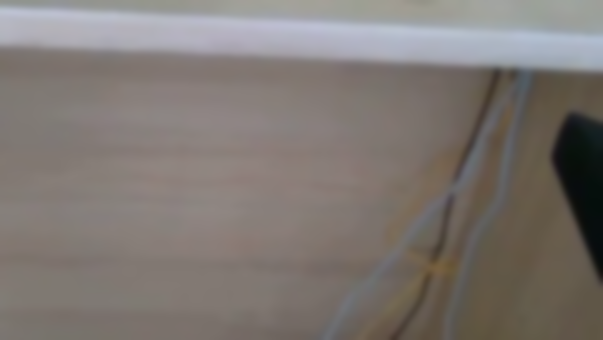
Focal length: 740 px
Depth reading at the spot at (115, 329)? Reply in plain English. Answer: Relative to the camera, the spot at (115, 329) sits at a depth of 114 centimetres.
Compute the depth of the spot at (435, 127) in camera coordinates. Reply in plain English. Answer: From where the picture was taken, the spot at (435, 127) is about 95 centimetres away.
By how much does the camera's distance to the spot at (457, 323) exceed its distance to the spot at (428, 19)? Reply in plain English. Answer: The offset in depth of the spot at (457, 323) relative to the spot at (428, 19) is 72 centimetres.
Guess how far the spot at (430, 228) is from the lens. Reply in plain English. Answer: From the lens, the spot at (430, 228) is about 105 centimetres away.
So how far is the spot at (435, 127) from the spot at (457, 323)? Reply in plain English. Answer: distance from the spot at (435, 127) to the spot at (457, 323) is roughly 31 centimetres
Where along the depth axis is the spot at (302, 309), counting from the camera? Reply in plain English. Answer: Measured from the camera, the spot at (302, 309) is 116 centimetres away.
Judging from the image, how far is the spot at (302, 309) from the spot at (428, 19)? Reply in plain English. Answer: Going straight from the spot at (302, 309) to the spot at (428, 19) covers 85 centimetres.
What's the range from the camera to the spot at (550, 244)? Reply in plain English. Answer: The spot at (550, 244) appears at a camera distance of 86 centimetres.
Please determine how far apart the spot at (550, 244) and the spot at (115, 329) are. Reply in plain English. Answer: The distance of the spot at (550, 244) from the spot at (115, 329) is about 66 centimetres.
